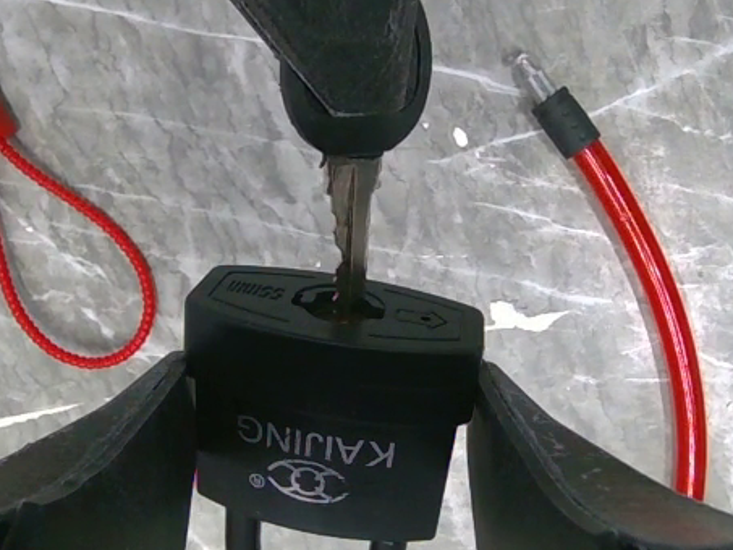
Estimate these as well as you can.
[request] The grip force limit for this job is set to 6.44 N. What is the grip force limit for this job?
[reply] 6.44 N
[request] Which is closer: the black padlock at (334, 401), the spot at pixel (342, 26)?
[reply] the spot at pixel (342, 26)
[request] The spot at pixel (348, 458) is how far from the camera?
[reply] 13.2cm
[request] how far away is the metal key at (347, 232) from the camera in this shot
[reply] 13.0cm
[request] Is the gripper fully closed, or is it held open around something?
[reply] Partly open, gripping an object
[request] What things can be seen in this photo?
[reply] Padlock, key, red cable, red cord loop, gripper fingers
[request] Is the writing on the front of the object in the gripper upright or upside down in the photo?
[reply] Upside down
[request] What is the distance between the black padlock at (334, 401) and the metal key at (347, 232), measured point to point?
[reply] 3.1cm
